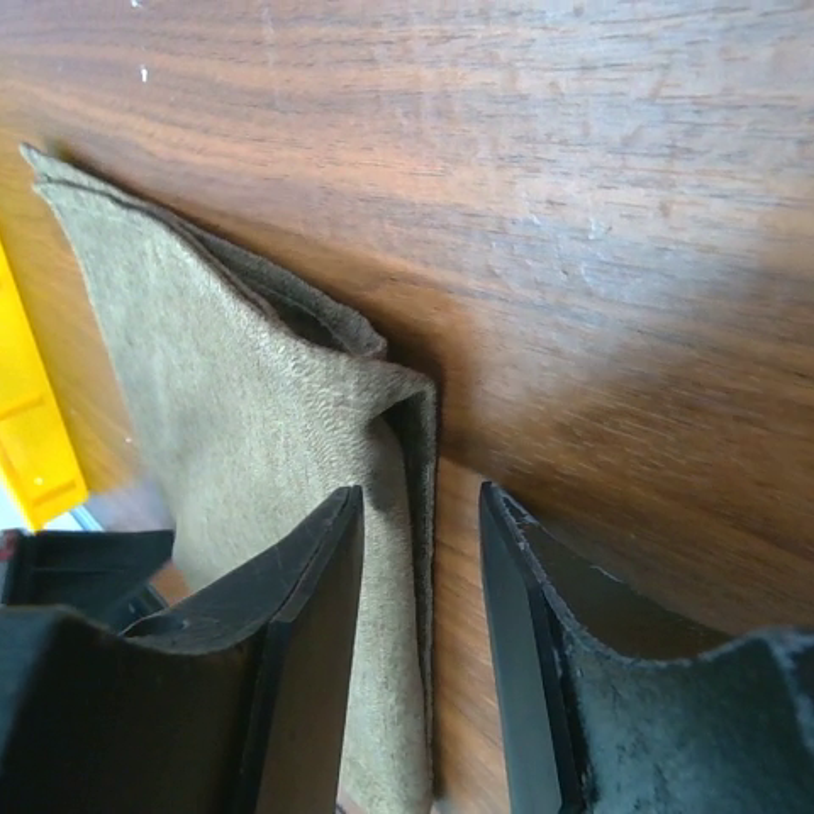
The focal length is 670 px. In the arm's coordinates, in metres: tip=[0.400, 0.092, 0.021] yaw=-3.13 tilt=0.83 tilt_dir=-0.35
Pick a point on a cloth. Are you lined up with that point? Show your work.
Cloth: pixel (268, 399)
Going straight down, the gripper lands at: (460, 471)
Offset right in the picture ≈ -0.072 m
Offset up in the picture ≈ -0.009 m (measured parallel to the ground, though from here the point appears above the landing spot)
Picture right, in the arm's axes = (cos(yaw), sin(yaw)) = (cos(-3.13), sin(-3.13)) = (-1.000, -0.012)
Picture up, in the arm's axes = (-sin(yaw), cos(yaw)) = (0.012, -1.000)
Move = offset right · picture right + offset up · picture up = -0.072 · (-1.000, -0.012) + (-0.009) · (0.012, -1.000) = (0.072, 0.010) m
Goal = tip + move = (0.400, 0.092) + (0.072, 0.010) = (0.472, 0.102) m
Distance to move = √(0.072² + 0.010²) = 0.073 m
Lined up (within 0.02 m)? 0.073 ≥ 0.02, so no
